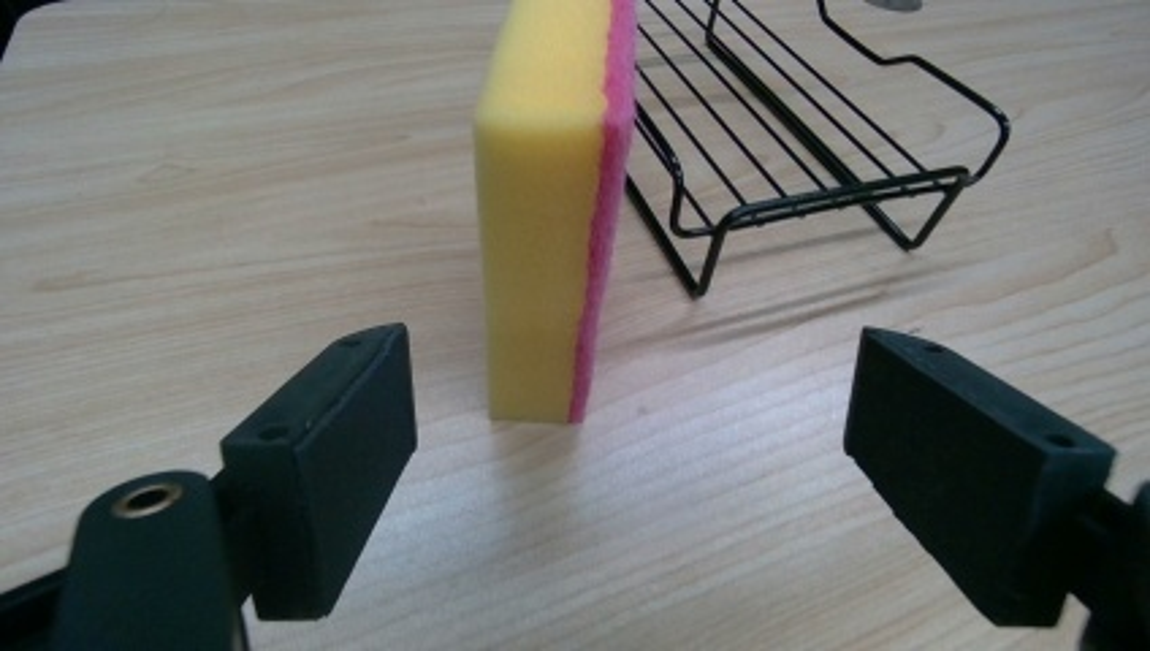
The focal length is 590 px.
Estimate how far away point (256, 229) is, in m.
0.234
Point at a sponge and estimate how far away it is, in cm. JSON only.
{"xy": [557, 101], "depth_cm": 11.1}
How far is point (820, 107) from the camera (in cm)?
32.0
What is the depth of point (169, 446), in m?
0.176
